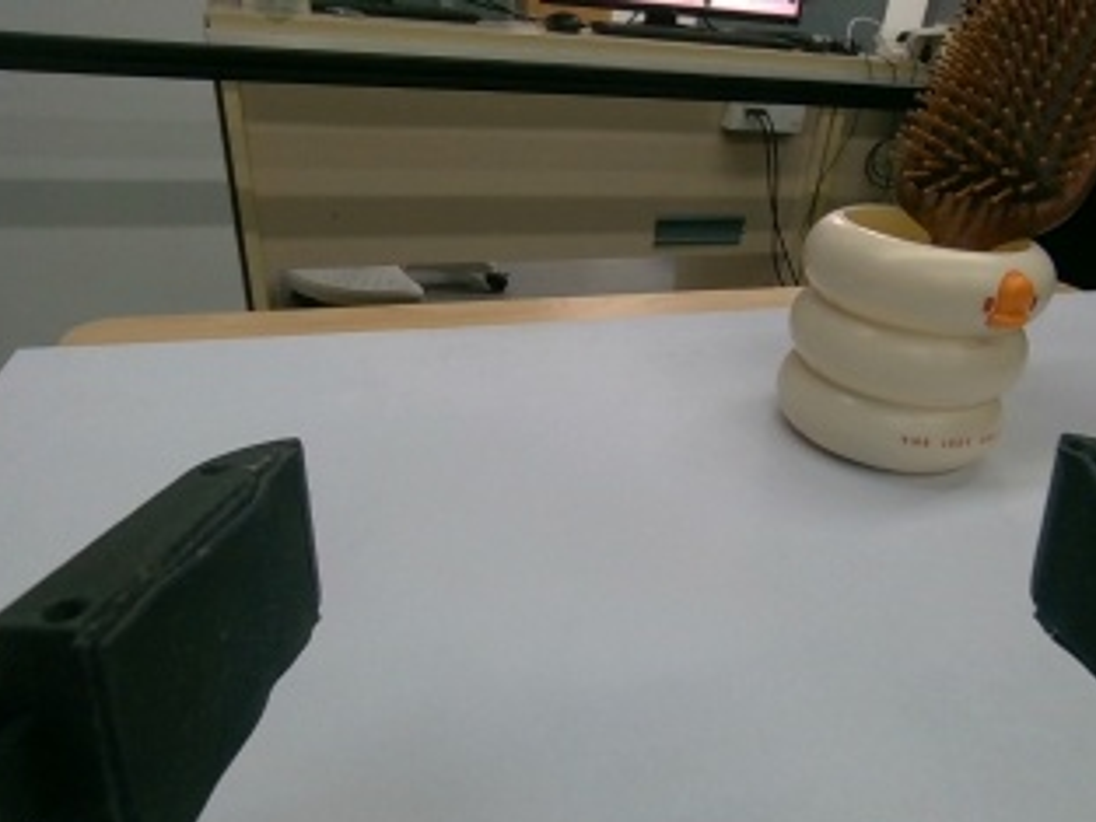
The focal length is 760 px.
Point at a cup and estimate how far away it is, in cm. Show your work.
Position in the image: (908, 369)
Edges: (794, 313), (1020, 373)
Apparent span = sqrt((1020 - 794)**2 + (373 - 313)**2) = 234 px
Real span ~ 9.6 cm
Distance from the camera = focal length * real span / apparent span = 760 * 9.6 / 234 = 31.2 cm
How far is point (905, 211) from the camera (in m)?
0.351
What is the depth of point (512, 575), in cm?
25.5
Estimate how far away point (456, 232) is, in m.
1.469
